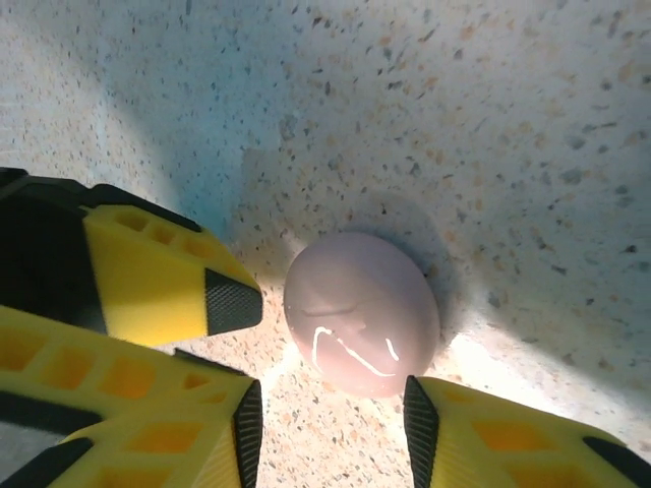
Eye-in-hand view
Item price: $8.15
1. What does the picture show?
A yellow and black three-fingered gripper is positioned around a shiny, rounded pale pinkish-lavender object on a speckled surface.
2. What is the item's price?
The item's price is $8.15.
3. The surface at column 264, row 376 vs the case at column 361, row 310: how much deeper into the scene is the first?
2.8 inches
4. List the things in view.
Yellow and black gripper fingers, rounded pinkish-lavender object, speckled surface
5. For this image, determine the depth of the surface at column 291, row 327.
4.8 inches
6. I'm trying to figure out if the surface at column 559, row 195 or the surface at column 365, row 106 is closer to the camera. Which?
The surface at column 559, row 195
